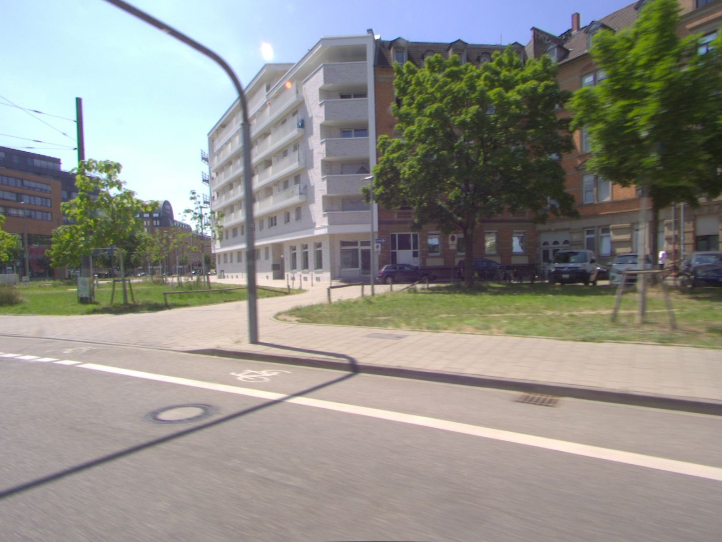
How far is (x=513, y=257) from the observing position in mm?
36238

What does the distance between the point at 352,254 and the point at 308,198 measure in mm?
6363

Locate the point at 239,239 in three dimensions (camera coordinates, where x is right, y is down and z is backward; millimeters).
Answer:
(-15324, -3844, -56791)

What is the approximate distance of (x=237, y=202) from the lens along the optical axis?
57792 millimetres

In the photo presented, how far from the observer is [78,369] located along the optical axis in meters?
7.41

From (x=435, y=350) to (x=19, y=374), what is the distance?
22.2 feet

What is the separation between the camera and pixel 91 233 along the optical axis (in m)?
17.7

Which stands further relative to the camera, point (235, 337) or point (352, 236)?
point (352, 236)

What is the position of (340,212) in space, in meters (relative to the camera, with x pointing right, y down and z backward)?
(-1.56, -4.42, -35.17)

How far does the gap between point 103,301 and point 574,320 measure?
66.9 feet

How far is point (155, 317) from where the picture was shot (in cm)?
1412

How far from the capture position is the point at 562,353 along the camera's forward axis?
6.98 m

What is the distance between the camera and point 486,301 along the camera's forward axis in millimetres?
14931

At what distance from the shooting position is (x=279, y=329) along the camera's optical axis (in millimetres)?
10459

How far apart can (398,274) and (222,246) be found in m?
40.8

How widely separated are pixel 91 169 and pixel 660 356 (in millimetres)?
20387

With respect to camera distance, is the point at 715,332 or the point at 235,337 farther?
the point at 235,337

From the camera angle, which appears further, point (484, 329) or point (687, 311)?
point (687, 311)

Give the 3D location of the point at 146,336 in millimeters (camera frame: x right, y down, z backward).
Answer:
(-5159, 1524, -10829)

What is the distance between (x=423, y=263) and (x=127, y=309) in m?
23.0

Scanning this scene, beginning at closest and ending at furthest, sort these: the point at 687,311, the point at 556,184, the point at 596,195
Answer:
the point at 687,311 → the point at 556,184 → the point at 596,195

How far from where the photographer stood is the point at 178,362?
7.98 m

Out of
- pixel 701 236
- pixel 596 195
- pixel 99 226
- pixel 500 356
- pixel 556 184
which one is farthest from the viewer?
pixel 596 195
